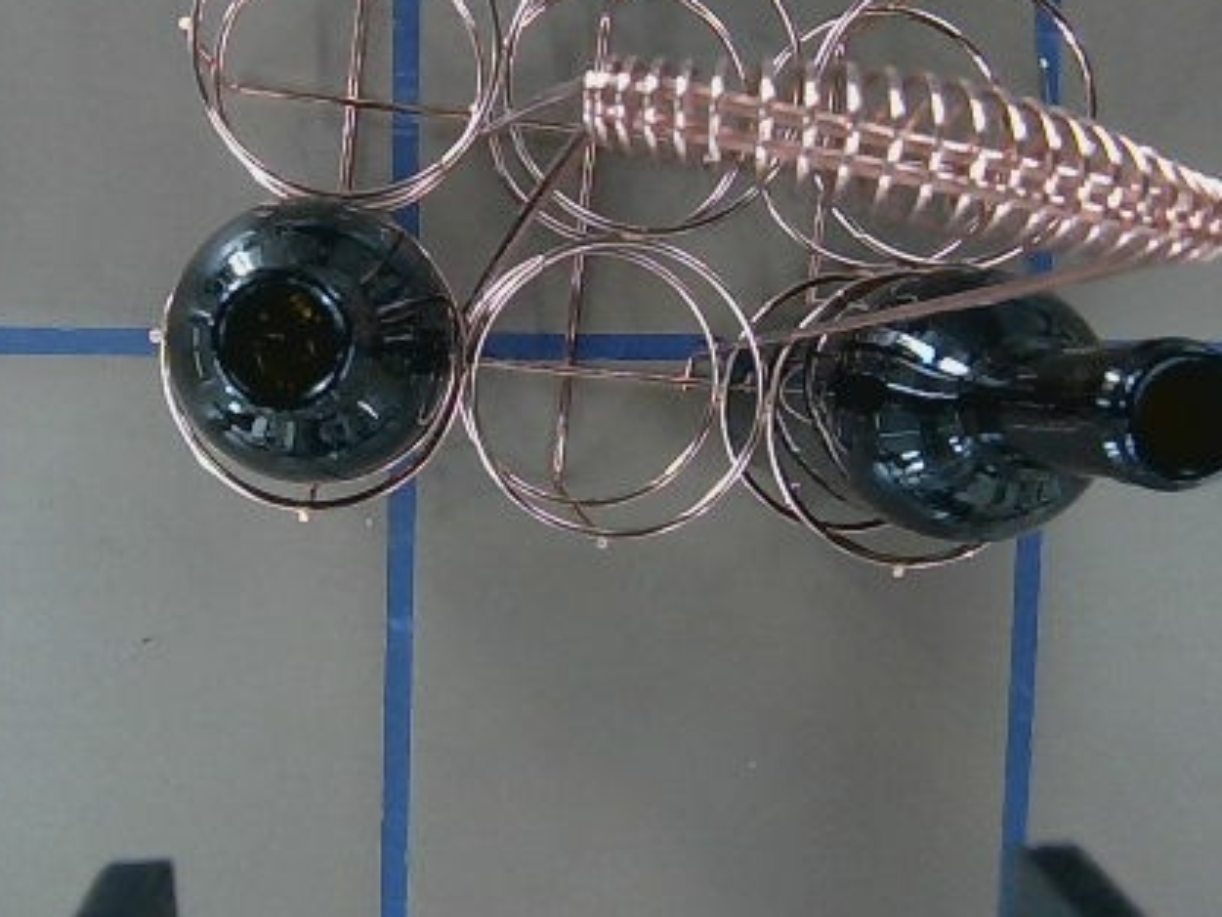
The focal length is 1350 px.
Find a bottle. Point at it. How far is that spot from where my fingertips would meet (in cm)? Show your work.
Where the fingertips would meet: pixel (583, 881), depth ≈ 16.0 cm
Bottle: pixel (315, 323), depth ≈ 24.0 cm
Ahead = object depth - fingertip depth = 24.0 - 16.0 = 8.0 cm
Right of the fingertips ≈ -4.2 cm
Down from the fingertips ≈ -6.9 cm
Distance = sqrt(ahead^2 + right^2 + down^2) = sqrt(8.0^2 + (-4.2)^2 + (-6.9)^2) = 11.4 cm
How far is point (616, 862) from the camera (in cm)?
51.6
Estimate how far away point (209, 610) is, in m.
0.499
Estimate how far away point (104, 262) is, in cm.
48.8
